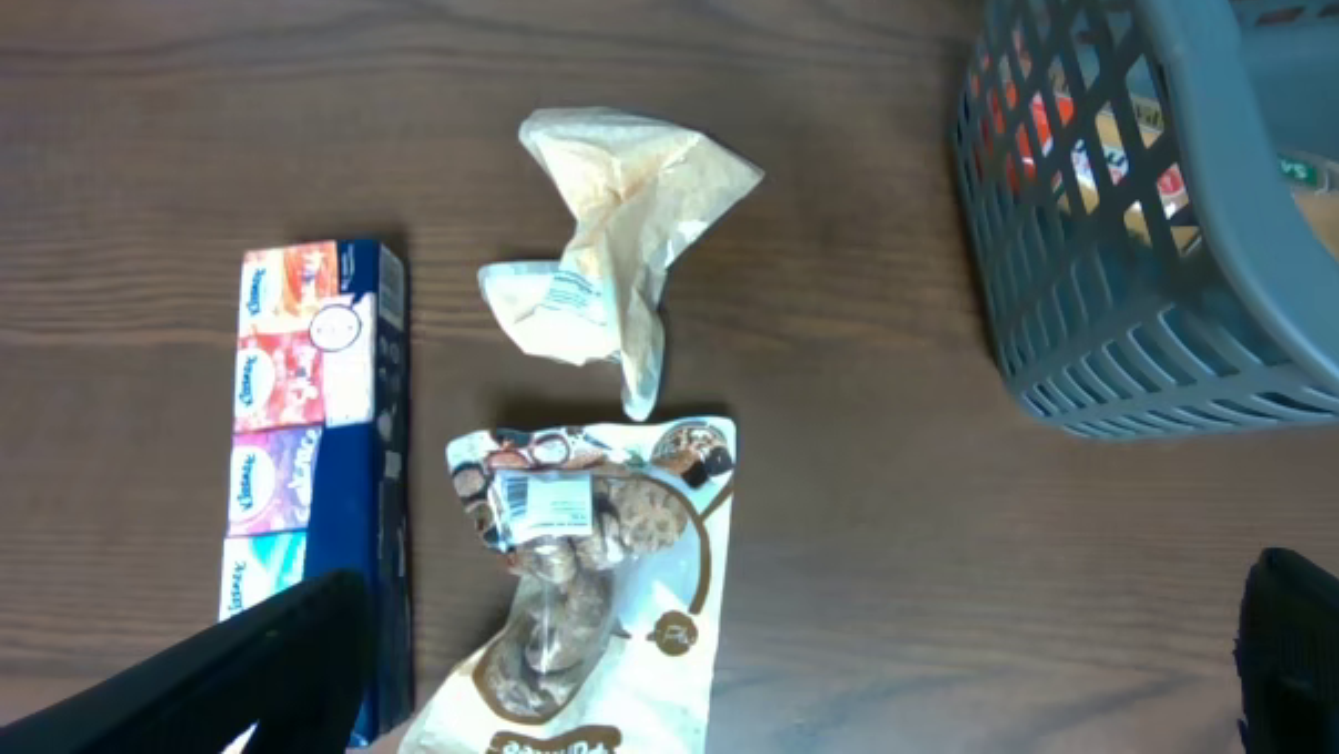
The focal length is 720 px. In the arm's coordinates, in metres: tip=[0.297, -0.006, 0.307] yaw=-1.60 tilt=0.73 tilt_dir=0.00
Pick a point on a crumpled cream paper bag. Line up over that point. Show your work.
Crumpled cream paper bag: at (610, 236)
Spot straight below the gripper: (727, 572)
Offset right in the picture ≈ -0.064 m
Offset up in the picture ≈ 0.178 m
Picture right, in the arm's axes = (cos(yaw), sin(yaw)) = (cos(-1.60), sin(-1.60)) = (-0.029, -1.000)
Picture up, in the arm's axes = (-sin(yaw), cos(yaw)) = (1.000, -0.029)
Move = offset right × picture right + offset up × picture up = -0.064 × (-0.029, -1.000) + 0.178 × (1.000, -0.029) = (0.180, 0.059) m
Target = tip + move = (0.297, -0.006) + (0.180, 0.059) = (0.477, 0.053) m
Distance to move = √(0.180² + 0.059²) = 0.189 m
Lined up to begin with (within 0.02 m)? 0.189 ≥ 0.02, so no
